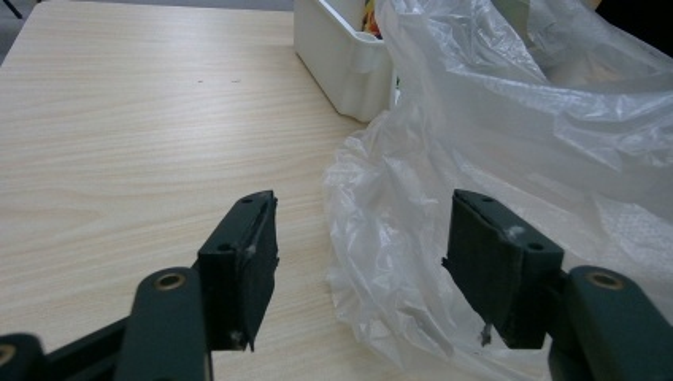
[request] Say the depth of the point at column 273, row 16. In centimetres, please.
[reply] 48 centimetres
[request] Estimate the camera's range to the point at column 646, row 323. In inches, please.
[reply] 2 inches
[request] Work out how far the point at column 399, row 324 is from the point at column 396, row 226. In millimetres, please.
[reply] 57 millimetres
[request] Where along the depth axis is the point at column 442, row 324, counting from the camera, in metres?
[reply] 0.15 metres
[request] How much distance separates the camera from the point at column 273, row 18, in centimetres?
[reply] 48 centimetres
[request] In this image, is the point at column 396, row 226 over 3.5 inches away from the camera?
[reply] yes
